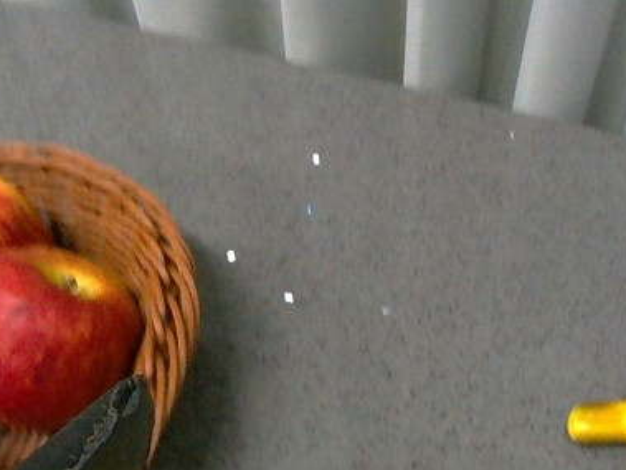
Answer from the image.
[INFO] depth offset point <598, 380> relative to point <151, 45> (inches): -9.9
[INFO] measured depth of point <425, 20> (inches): 17.6
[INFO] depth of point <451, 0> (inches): 17.2
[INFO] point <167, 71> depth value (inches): 20.7
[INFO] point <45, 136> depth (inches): 18.8
